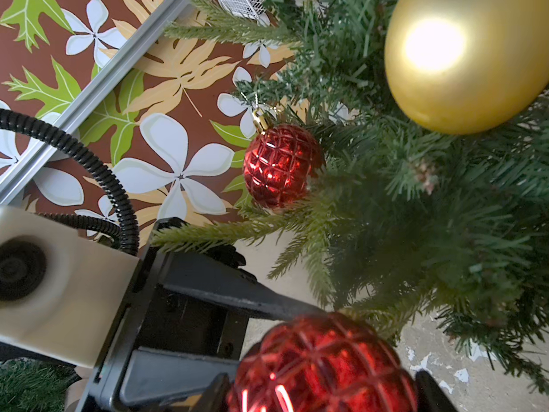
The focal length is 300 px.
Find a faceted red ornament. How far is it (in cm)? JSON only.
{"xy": [321, 398], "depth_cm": 6.7}
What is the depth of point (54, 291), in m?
0.107
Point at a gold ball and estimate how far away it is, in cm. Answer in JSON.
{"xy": [478, 27], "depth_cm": 8.8}
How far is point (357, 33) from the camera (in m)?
0.134
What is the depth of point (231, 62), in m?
0.657
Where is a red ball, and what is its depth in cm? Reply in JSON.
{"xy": [283, 157], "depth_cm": 18.1}
